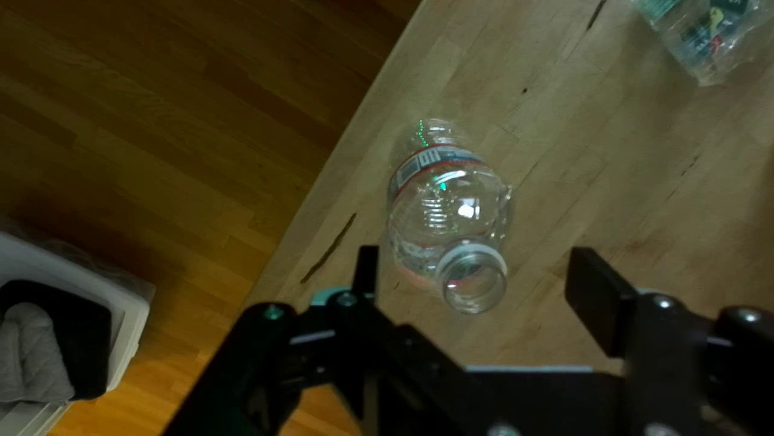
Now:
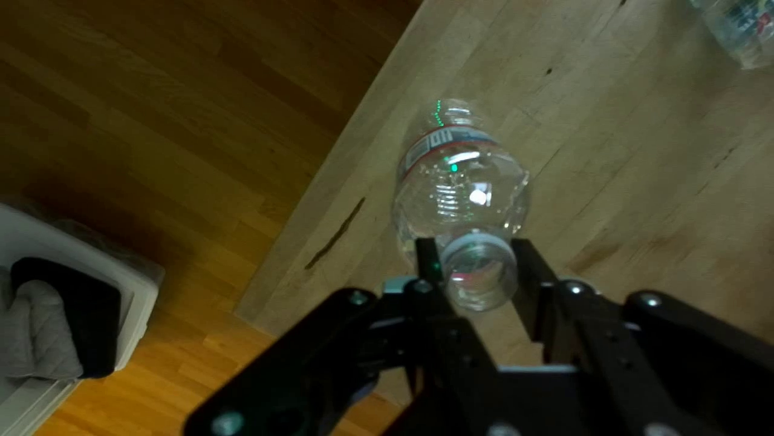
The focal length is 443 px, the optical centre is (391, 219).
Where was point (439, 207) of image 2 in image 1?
[430, 221]
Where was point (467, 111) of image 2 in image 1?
[448, 130]
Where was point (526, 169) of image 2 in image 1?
[508, 183]
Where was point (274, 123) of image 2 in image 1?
[262, 138]
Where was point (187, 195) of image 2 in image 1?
[177, 211]
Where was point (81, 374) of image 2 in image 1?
[72, 396]
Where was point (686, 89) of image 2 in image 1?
[651, 104]
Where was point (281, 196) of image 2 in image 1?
[271, 210]
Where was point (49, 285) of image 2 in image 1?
[39, 307]
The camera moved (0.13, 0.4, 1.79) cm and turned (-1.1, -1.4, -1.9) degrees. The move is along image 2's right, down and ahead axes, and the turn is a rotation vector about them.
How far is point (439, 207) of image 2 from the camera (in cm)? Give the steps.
Match in image 1: (430, 221)
Lens distortion: small
Without the rotation = (430, 221) rotated by (1.1, 1.4, 1.9) degrees = (441, 214)
Disparity in y = 214 - 207 = 7 px, too small to triangulate
Estimated depth: about 17.8 cm
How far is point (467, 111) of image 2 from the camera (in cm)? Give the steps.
Match in image 1: (448, 130)
Lens distortion: small
Without the rotation = (448, 130) rotated by (1.1, 1.4, 1.9) degrees = (462, 123)
Disparity in y = 123 - 111 = 12 px
Pixels from centre = 123 - 219 = -96 px
Depth = (focal length * move down - pixels from centre * move ahead) / disparity = (443 * 0.4 - (-96) * 1.79) / 12 = (177.2 - (-171.84)) / 12 = 349.04 / 12 = 29.1 cm
